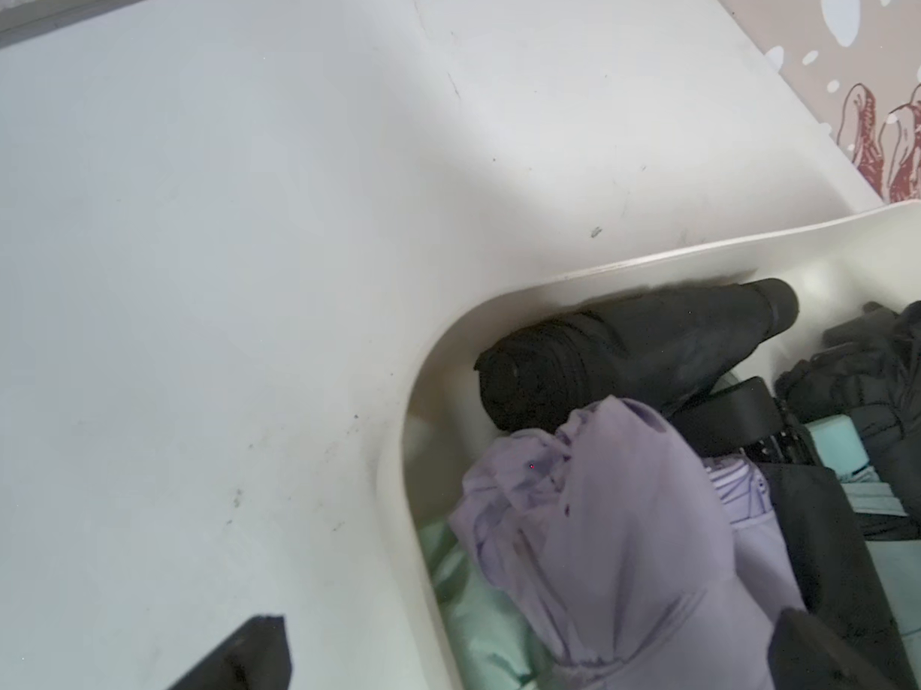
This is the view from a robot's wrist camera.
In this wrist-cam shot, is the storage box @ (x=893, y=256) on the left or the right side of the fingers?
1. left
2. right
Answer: 2. right
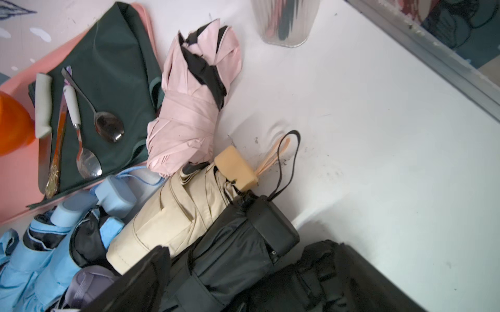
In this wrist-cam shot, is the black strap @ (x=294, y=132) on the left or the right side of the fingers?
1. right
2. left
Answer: 1. right
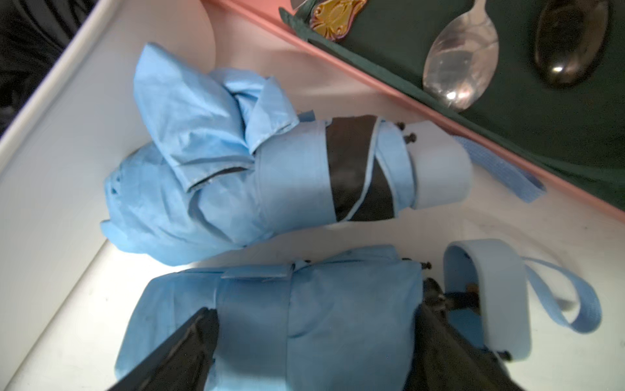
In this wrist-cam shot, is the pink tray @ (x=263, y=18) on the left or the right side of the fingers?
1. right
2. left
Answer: 2. left
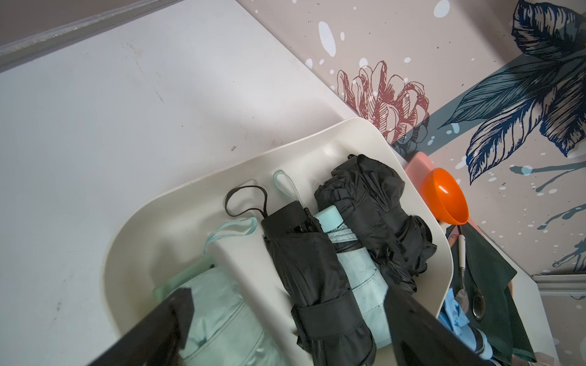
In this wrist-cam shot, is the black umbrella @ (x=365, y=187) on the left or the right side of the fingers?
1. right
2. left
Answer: 1. right
